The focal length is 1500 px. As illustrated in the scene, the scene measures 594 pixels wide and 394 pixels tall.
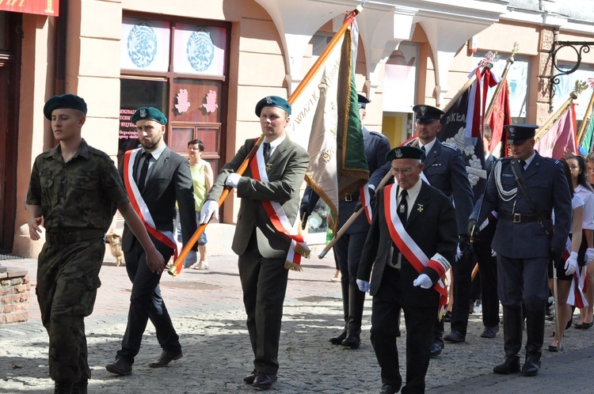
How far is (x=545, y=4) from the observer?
31741mm

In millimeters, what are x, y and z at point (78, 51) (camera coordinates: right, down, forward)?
(-2909, -1938, 19944)

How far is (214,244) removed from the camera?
73.9ft

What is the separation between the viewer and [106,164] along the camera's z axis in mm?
9255

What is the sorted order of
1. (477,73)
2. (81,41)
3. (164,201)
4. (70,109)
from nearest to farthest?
(70,109), (164,201), (477,73), (81,41)

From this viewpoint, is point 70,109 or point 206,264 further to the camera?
point 206,264

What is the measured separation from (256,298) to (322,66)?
286 cm

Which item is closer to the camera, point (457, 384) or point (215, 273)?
point (457, 384)

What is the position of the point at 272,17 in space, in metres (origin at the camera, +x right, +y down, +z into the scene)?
(-0.38, -2.79, 23.29)

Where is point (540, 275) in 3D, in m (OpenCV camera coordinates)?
(1.99, 0.64, 12.22)

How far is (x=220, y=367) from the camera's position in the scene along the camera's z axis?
37.6 feet

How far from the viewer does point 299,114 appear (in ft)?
40.9

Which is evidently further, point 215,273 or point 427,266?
point 215,273

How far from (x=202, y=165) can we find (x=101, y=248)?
37.0 ft

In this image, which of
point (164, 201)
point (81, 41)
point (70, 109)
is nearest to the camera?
point (70, 109)

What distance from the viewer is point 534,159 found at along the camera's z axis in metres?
12.6

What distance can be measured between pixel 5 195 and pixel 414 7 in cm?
888

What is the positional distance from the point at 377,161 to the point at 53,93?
25.1 ft

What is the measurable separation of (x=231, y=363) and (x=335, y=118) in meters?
2.49

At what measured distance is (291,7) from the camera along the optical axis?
75.5 feet

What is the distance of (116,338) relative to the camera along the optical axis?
1283cm

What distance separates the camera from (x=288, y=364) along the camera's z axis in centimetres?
1182

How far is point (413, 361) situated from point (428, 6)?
16928mm
